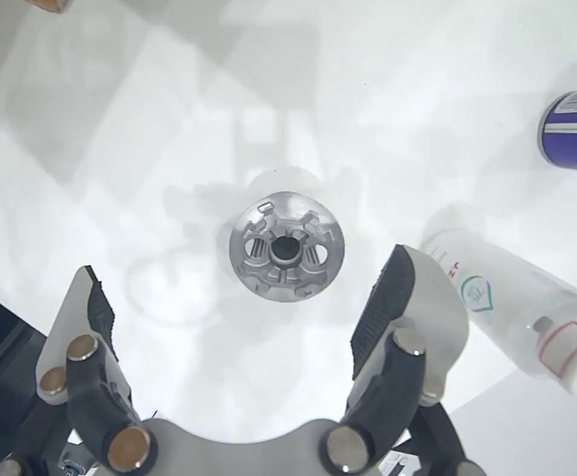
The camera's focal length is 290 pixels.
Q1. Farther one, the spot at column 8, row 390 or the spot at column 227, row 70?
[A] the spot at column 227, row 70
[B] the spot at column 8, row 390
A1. [B]

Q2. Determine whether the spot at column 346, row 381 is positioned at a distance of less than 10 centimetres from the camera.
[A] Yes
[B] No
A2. [B]

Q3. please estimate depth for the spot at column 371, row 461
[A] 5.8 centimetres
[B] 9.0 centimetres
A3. [A]

